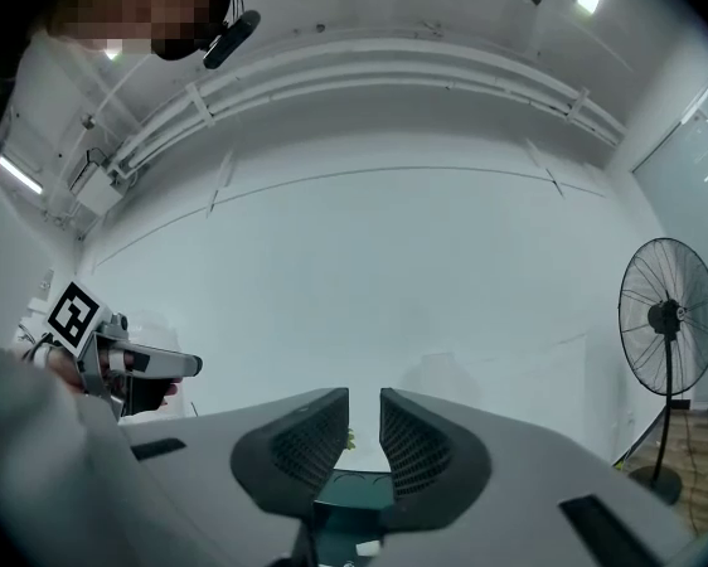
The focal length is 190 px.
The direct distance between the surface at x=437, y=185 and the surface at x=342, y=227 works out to 634 millimetres.
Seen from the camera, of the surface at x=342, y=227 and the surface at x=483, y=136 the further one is the surface at x=483, y=136.
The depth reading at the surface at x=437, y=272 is 842 millimetres.
